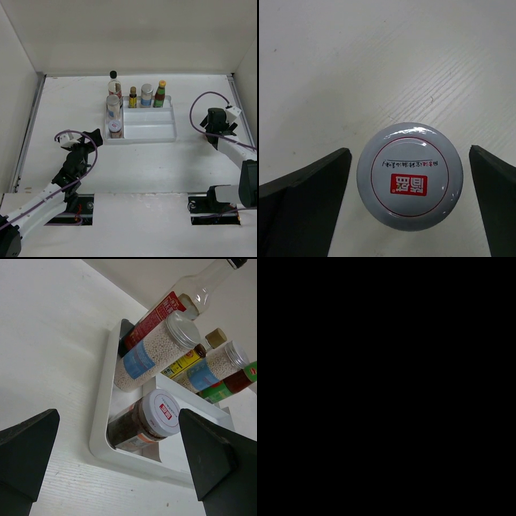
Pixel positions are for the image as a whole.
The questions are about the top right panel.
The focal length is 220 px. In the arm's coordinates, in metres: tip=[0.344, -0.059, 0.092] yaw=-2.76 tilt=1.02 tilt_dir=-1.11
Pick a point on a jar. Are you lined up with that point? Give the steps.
Jar: at (409, 176)
Going straight down, the gripper lands at: (409, 151)
Offset right in the picture ≈ 0.004 m
Offset up in the picture ≈ -0.014 m
Picture right, in the arm's axes = (cos(yaw), sin(yaw)) = (cos(-2.76), sin(-2.76)) = (-0.928, -0.372)
Picture up, in the arm's axes = (-sin(yaw), cos(yaw)) = (0.372, -0.928)
Move = offset right × picture right + offset up × picture up = 0.004 × (-0.928, -0.372) + (-0.014) × (0.372, -0.928) = (-0.009, 0.012) m
New position = tip + move = (0.344, -0.059) + (-0.009, 0.012) = (0.335, -0.047) m
Length of the move = √((-0.009)² + 0.012²) = 0.015 m
Lined up (within 0.02 m)? 0.015 < 0.02, so yes
